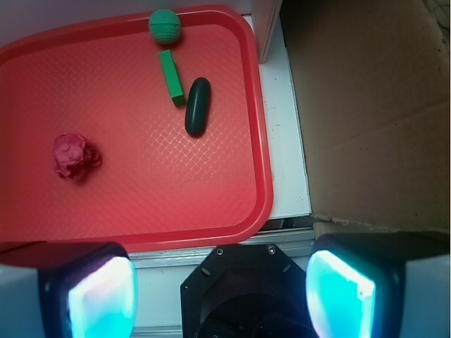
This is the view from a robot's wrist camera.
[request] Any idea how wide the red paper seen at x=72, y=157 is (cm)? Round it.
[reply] 5 centimeters
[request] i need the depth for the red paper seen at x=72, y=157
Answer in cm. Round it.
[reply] 27 centimeters
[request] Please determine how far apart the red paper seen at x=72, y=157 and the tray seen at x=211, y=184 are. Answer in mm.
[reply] 169 millimeters
